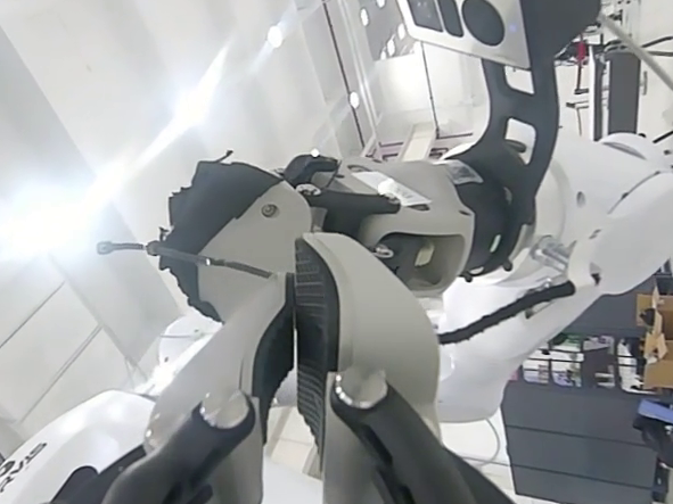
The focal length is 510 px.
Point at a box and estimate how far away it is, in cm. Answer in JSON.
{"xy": [667, 350], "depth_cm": 397.0}
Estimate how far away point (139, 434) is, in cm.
42.4
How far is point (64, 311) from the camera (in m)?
5.290
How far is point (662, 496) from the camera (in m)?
4.448
